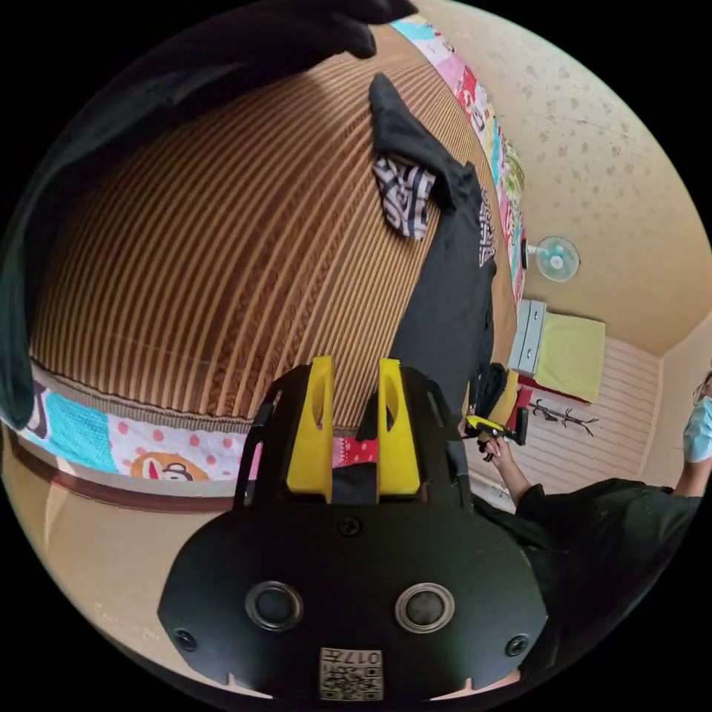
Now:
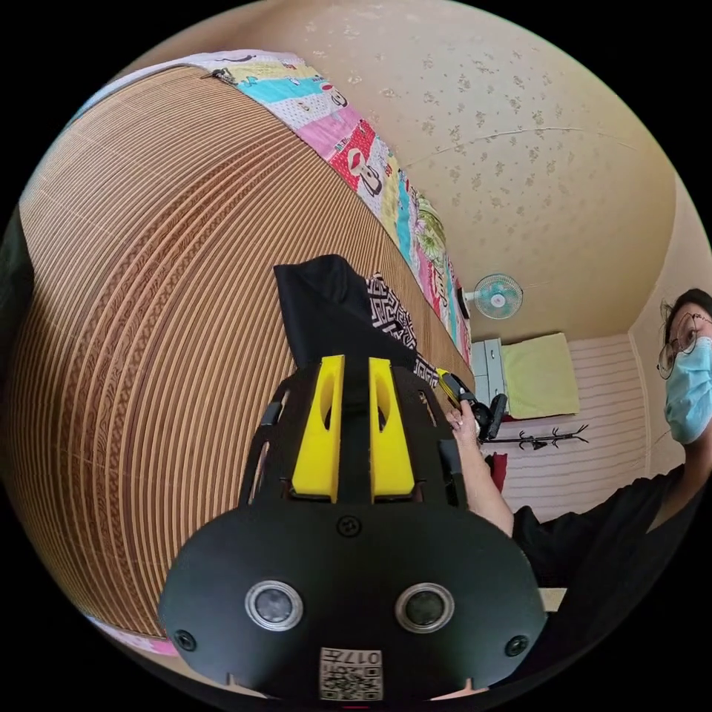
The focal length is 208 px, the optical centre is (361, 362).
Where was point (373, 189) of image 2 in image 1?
[479, 126]
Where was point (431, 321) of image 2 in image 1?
[502, 250]
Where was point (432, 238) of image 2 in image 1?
[513, 182]
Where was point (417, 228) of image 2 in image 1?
[502, 169]
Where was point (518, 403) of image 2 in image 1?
[545, 370]
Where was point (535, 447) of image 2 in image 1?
[546, 418]
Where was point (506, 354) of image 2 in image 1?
[547, 320]
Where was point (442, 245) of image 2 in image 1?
[520, 192]
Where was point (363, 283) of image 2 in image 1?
[478, 186]
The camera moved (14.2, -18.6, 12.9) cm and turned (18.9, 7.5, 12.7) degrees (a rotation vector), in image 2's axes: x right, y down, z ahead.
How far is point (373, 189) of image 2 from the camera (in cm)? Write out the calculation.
In image 1: (479, 126)
Lens distortion: too large to triangulate
Estimated depth ~ 56.6 cm
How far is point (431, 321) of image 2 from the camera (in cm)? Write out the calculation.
In image 1: (502, 250)
Lens distortion: too large to triangulate
Estimated depth ~ 81.8 cm
